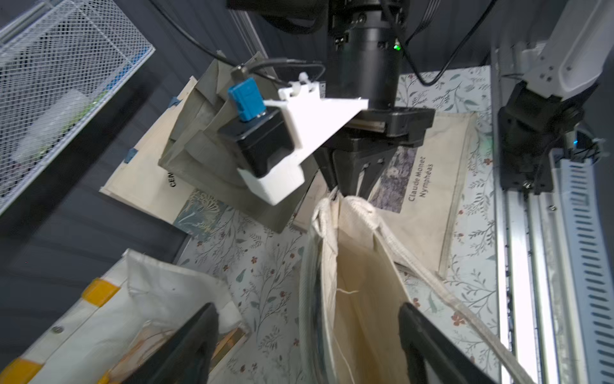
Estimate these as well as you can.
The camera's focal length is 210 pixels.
Of pixel (80,348) and pixel (141,79), the more distant from the viewpoint is pixel (141,79).
Between pixel (133,157) and pixel (543,332), the more distant from the lens is pixel (133,157).
Relative to the camera, pixel (278,236) sits at a depth of 0.533 m.
